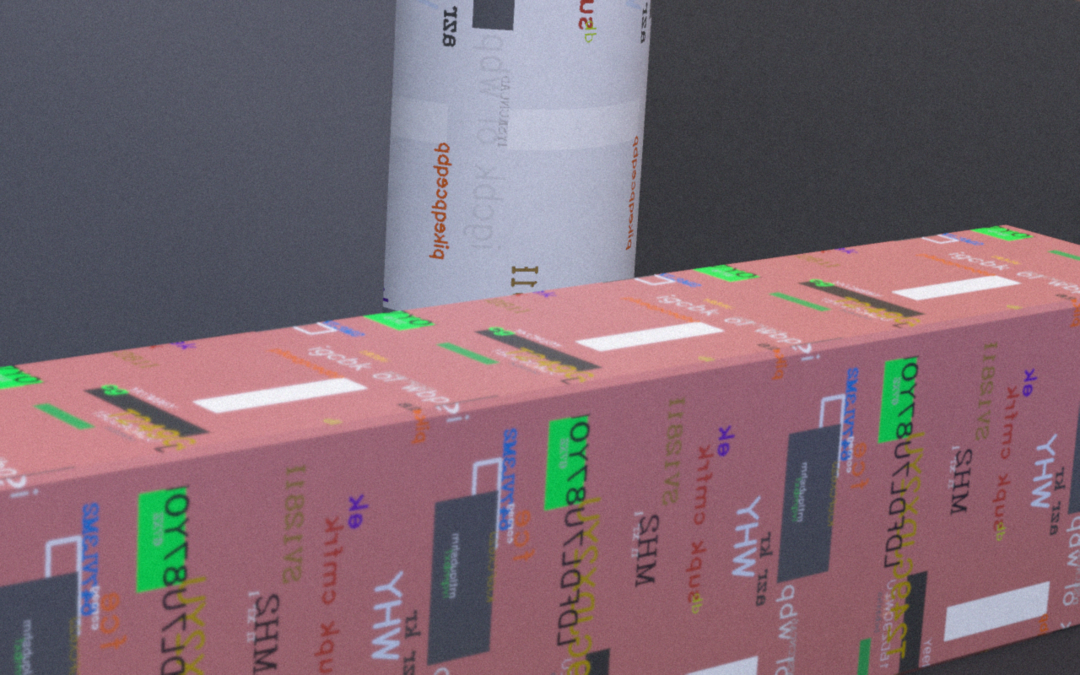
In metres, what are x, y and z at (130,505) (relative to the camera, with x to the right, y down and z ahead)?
(-0.041, 0.017, 0.295)

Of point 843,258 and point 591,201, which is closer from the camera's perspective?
point 843,258

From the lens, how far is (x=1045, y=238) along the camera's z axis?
417mm

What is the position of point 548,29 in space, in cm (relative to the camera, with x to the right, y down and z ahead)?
(0.1, -5.3, 50.6)

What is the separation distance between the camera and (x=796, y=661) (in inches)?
14.31

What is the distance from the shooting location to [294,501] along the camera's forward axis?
30.8 centimetres

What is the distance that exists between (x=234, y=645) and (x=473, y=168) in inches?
8.43

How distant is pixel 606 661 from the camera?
1.123 ft

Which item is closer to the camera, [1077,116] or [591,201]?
[591,201]

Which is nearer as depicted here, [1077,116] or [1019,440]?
[1019,440]

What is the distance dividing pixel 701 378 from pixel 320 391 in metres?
0.047

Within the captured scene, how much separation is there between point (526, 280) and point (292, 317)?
0.177 feet

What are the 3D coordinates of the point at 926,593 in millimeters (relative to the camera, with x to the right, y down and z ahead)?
(49, 33, 376)

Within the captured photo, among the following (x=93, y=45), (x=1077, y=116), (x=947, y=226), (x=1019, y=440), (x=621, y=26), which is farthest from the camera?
(x=1077, y=116)

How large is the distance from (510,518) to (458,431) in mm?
14

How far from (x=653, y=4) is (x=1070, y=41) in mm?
130

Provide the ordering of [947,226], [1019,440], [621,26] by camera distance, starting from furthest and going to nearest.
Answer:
[947,226]
[621,26]
[1019,440]

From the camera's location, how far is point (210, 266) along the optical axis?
0.473 m

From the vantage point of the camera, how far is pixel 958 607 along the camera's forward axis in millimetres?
381

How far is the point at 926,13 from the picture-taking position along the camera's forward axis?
0.950 m

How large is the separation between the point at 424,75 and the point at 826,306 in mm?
156

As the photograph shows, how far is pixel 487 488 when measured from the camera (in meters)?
0.324

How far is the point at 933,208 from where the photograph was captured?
657 millimetres
